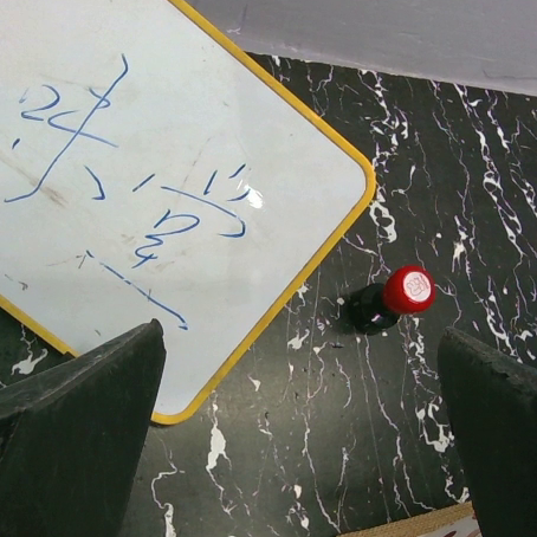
the red cap at (411, 290) width, estimated: 1.5 inches
closer: the whiteboard at (131, 178) or the red cap at (411, 290): the whiteboard
the red-capped marker at (376, 305) depth value: 14.6 inches
